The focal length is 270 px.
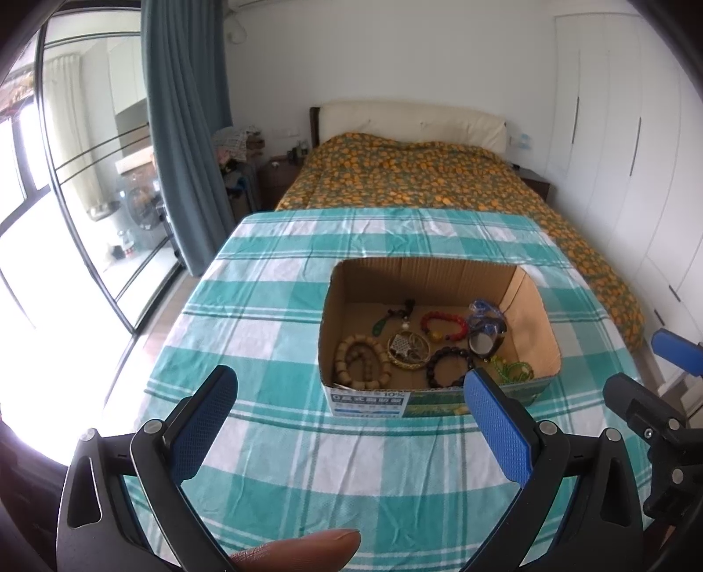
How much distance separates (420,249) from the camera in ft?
1.86

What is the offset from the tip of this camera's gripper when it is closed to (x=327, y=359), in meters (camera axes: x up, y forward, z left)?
(-0.045, 0.183, 0.025)

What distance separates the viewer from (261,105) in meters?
1.96

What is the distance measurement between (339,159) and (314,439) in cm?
194.6

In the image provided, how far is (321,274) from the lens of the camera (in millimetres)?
517

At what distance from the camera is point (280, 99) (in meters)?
1.93

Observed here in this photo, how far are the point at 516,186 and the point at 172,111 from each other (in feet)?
7.82

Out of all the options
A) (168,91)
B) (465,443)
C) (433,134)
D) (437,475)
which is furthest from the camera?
(433,134)

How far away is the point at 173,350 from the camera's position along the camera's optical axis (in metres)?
0.39

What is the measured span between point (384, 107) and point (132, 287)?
2.33 meters

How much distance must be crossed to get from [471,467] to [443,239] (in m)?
0.48

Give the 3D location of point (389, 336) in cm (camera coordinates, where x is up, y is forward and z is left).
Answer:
(-6.7, 39.6, -6.1)

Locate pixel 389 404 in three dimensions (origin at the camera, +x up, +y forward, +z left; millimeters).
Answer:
(-122, 274, -44)

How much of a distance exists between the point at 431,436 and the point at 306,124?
251.6 cm

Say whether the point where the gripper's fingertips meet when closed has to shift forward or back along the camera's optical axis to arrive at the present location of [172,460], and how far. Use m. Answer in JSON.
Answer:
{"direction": "back", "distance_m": 0.076}

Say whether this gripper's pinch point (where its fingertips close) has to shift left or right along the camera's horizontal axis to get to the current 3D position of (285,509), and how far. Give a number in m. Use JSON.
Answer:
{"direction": "left", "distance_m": 0.069}

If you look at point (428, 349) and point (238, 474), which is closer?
point (238, 474)

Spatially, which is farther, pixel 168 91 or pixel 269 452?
pixel 168 91

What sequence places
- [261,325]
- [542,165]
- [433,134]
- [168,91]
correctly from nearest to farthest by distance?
[261,325] < [168,91] < [433,134] < [542,165]

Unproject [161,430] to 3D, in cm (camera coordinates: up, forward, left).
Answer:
(-4.3, 6.1, 5.8)

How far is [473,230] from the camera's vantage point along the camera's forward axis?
63.1cm

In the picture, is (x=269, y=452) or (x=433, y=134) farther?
(x=433, y=134)

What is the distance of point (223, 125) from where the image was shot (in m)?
2.02

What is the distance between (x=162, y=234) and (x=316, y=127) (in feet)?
5.14

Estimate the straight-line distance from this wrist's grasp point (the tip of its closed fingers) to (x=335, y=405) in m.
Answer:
0.18

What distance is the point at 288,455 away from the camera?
0.893 feet

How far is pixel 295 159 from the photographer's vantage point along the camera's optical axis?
7.487 ft
